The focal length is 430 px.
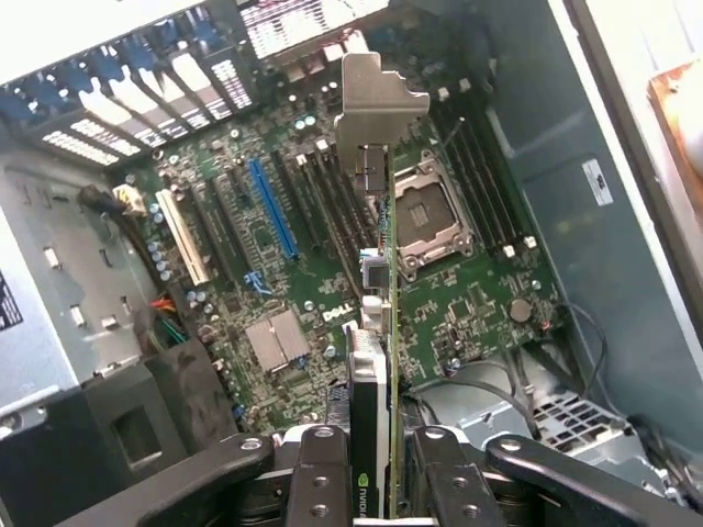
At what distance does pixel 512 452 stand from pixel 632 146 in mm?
216

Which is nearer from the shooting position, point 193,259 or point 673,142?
point 193,259

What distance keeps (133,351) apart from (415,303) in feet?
0.749

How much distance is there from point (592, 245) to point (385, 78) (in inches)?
9.71

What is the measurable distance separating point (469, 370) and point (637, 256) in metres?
0.177

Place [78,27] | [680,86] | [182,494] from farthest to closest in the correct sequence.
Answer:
1. [680,86]
2. [78,27]
3. [182,494]

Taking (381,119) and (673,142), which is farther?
(673,142)

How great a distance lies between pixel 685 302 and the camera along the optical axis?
241mm

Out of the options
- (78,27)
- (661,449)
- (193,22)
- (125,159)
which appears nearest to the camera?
(78,27)

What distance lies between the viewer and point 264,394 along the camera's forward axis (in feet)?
1.256

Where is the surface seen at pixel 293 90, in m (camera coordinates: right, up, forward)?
(-0.049, 0.155, 0.376)

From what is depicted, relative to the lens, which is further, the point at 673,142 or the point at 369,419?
the point at 673,142

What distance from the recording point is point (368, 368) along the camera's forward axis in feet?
0.437

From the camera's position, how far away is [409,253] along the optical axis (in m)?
0.381

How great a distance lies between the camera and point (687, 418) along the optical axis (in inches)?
11.11

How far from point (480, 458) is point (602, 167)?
0.235m

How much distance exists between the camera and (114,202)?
32.8cm

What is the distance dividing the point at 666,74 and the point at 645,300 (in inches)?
10.91

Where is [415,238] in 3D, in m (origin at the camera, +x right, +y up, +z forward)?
(0.057, 0.026, 0.382)

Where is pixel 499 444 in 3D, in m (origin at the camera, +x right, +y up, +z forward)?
(0.035, -0.041, 0.100)

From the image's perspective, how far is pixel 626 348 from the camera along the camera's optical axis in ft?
1.050

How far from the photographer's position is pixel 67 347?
0.240 m

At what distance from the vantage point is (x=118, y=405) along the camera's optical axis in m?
0.245
